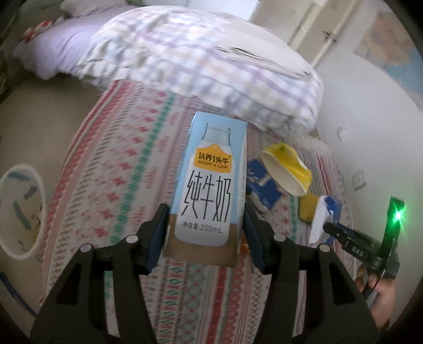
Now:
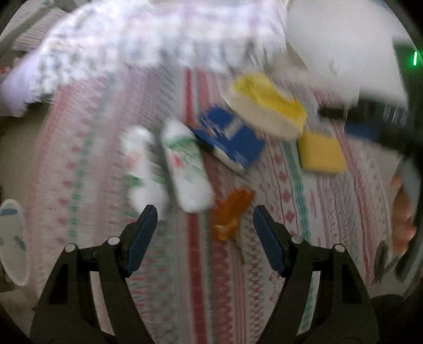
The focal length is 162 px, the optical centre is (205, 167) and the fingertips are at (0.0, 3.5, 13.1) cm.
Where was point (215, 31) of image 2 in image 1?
[271, 99]
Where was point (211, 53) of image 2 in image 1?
[260, 113]
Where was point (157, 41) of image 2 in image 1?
[226, 88]
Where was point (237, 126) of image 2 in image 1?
[267, 179]
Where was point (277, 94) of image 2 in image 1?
[298, 162]
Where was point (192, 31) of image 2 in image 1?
[255, 91]
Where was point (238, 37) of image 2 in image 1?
[285, 109]
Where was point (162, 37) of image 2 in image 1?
[231, 87]
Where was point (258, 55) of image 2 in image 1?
[292, 126]
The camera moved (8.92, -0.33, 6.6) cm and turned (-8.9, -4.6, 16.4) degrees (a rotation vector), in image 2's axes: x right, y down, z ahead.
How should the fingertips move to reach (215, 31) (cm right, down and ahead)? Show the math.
Same point in image 1: (271, 99)
Lens distortion: too large to triangulate
Estimated depth: about 18.8 cm
Right of the camera: about 1.6 cm
Down from the camera: about -21.4 cm
From the fingertips = (right, down, depth) - fingertips = (1.6, -21.4, 18.8) - (0.0, 3.5, 13.1) = (1.6, -24.9, 5.7) cm
Would closing now pinch that exact spot? no
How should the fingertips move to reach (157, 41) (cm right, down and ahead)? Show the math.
Same point in image 1: (226, 88)
Lens distortion: too large to triangulate
Estimated depth: about 19.6 cm
Right of the camera: about -7.9 cm
Down from the camera: about -20.5 cm
From the fingertips = (right, down, depth) - fingertips = (-7.9, -20.5, 19.6) - (0.0, 3.5, 13.1) = (-7.9, -24.0, 6.5) cm
Would closing now pinch that exact spot? no
